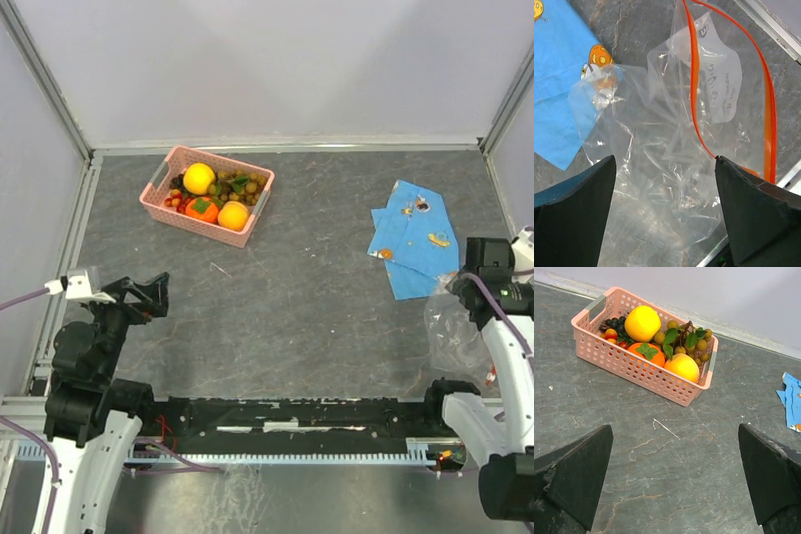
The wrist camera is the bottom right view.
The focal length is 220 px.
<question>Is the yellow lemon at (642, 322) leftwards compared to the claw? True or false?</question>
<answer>True</answer>
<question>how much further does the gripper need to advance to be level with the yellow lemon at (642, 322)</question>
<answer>Approximately 14.0 in</answer>
